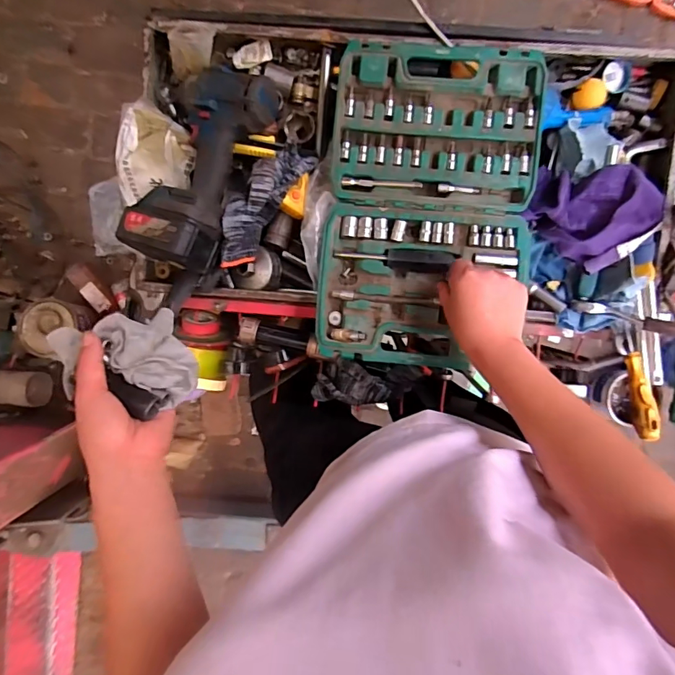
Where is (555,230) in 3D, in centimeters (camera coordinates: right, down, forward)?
(27.0, -13.3, 57.7)

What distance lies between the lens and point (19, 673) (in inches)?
59.17

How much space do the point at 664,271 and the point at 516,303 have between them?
10.06 inches

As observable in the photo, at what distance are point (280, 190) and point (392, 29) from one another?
0.234 m

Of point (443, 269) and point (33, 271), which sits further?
point (33, 271)

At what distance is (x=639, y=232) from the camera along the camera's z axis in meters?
0.542

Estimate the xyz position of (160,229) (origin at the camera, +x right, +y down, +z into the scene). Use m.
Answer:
(-0.205, -0.125, 0.540)

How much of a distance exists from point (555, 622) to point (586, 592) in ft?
0.107

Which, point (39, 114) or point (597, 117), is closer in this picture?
point (597, 117)

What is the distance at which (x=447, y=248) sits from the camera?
0.569 meters

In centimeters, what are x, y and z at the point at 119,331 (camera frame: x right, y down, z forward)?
(-19.5, -0.5, 41.6)

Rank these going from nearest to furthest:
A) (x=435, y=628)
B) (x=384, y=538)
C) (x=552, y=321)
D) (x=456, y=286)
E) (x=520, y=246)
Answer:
(x=435, y=628)
(x=384, y=538)
(x=456, y=286)
(x=520, y=246)
(x=552, y=321)

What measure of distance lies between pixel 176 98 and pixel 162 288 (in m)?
0.251

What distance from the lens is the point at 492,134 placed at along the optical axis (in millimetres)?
564

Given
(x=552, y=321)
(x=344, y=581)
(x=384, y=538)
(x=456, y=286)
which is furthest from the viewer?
(x=552, y=321)

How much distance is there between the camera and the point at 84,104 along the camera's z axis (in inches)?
54.58

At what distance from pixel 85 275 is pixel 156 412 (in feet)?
3.617

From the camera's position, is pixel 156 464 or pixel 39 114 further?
pixel 39 114

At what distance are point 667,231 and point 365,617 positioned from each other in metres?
0.611

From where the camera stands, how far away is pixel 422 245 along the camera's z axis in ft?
1.884

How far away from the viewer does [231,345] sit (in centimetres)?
66.7

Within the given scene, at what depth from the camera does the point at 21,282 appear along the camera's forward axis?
1387 millimetres

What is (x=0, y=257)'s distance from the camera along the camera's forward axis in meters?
1.354
